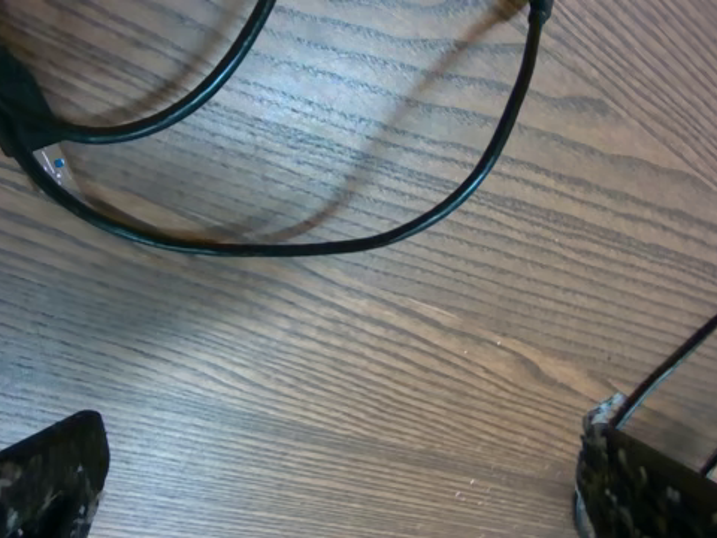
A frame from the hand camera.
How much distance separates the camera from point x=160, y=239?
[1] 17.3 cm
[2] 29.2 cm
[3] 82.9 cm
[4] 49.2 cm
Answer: 1
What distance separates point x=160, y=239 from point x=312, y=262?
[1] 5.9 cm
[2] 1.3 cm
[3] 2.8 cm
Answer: 1
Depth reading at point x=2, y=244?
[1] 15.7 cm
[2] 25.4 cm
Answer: 1
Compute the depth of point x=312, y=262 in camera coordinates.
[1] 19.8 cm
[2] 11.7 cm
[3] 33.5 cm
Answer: 1
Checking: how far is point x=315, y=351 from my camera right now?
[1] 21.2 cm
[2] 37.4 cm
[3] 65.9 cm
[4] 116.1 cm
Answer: 1
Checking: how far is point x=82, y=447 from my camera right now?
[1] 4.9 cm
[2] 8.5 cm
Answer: 2
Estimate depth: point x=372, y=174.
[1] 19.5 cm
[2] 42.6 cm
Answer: 1
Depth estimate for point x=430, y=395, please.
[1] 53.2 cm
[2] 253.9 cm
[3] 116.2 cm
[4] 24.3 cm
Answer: 4
